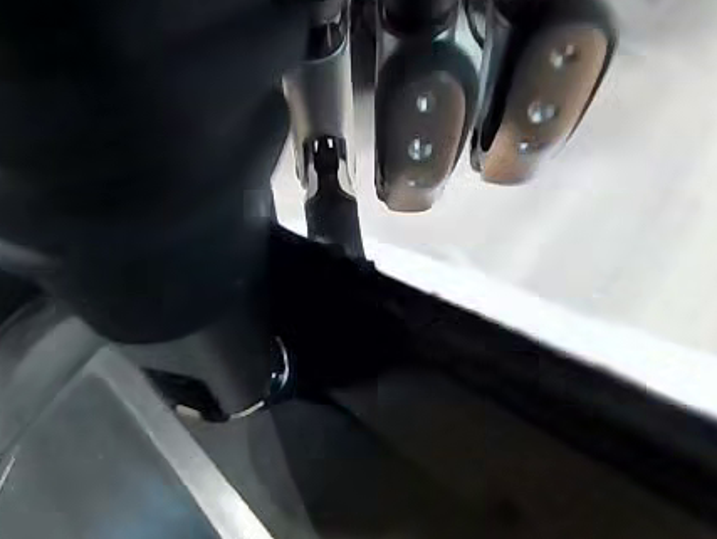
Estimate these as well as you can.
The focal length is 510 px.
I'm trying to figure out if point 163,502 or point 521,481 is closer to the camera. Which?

point 521,481

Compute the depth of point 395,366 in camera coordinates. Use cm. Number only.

7.7

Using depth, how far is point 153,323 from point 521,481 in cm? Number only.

5.4

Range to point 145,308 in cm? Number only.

7.1

